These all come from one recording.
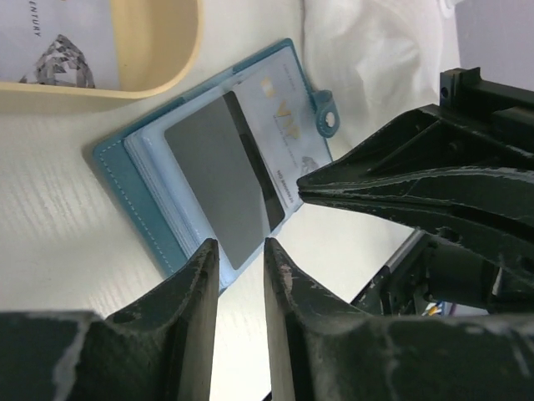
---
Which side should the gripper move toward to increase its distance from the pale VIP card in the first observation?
right

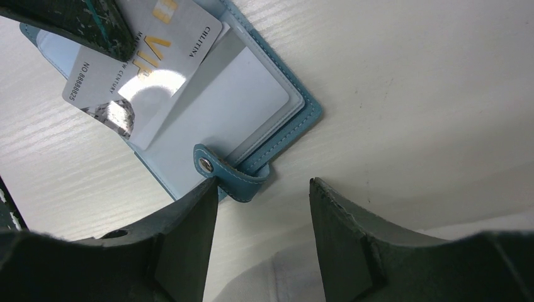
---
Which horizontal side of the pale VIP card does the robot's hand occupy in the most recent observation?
right

